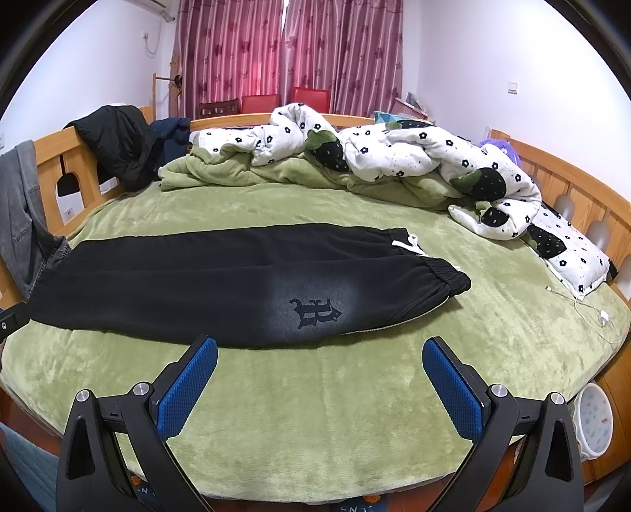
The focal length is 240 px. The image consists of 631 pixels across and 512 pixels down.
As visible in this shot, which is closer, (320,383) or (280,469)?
(280,469)

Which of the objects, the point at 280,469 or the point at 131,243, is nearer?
the point at 280,469

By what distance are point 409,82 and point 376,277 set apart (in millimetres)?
2679

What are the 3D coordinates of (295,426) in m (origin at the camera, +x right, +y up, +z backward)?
(-0.027, -0.176, -0.228)

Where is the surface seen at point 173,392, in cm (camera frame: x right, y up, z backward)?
(-5.2, -4.4, -6.6)

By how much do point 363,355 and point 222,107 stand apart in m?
2.519

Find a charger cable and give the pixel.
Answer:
(588,307)

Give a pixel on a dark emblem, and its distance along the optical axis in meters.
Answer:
(316, 313), 0.345 meters

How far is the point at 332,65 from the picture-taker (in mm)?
1764

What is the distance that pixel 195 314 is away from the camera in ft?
1.065

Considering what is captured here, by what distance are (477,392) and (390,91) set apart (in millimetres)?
2795

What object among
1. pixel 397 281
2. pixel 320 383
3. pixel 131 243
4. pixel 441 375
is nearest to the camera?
pixel 441 375

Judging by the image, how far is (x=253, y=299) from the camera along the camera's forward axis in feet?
1.162

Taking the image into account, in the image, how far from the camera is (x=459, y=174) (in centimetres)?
65.4

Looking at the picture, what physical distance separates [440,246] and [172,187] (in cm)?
96.5

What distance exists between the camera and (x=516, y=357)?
0.292 m

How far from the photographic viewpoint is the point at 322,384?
276mm

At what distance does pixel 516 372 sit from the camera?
0.268m

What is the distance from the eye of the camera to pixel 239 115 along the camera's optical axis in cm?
92.5
